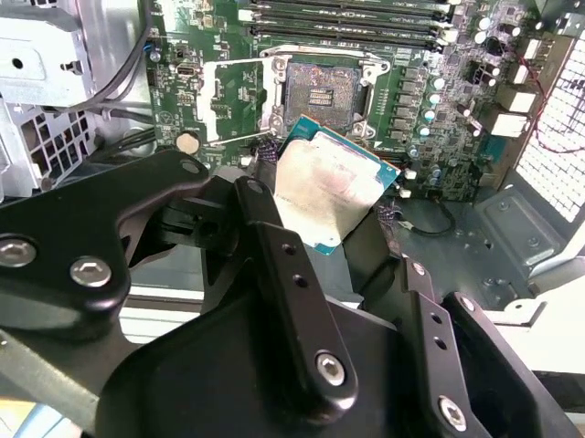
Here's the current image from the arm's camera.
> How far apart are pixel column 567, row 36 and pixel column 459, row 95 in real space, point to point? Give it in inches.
3.0 inches.
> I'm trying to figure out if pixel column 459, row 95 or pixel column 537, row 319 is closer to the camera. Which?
Pixel column 537, row 319.
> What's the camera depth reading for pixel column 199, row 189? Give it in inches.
4.1 inches.
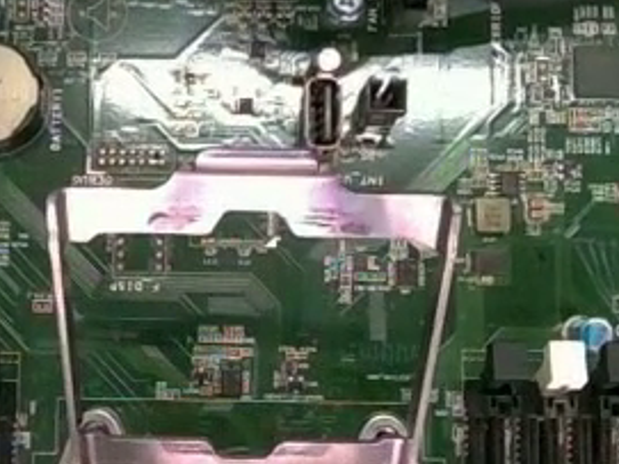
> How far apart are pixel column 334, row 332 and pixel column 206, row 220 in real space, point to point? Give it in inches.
2.1 inches.
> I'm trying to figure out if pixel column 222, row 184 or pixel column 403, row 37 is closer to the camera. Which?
Pixel column 222, row 184.
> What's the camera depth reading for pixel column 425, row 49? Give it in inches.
7.5 inches.
